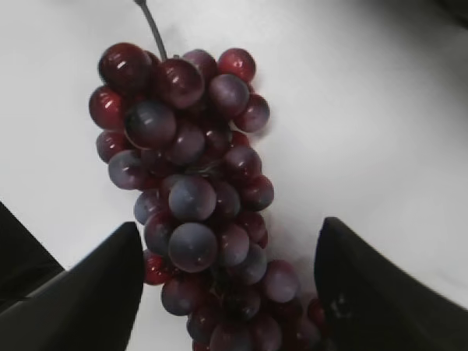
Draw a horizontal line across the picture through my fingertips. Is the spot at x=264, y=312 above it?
no
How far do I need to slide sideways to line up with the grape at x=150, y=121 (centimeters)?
left: 2.4 cm
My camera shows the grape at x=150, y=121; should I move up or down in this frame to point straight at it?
up
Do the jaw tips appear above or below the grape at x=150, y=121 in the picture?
below
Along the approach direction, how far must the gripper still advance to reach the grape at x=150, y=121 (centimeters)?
1.0 cm
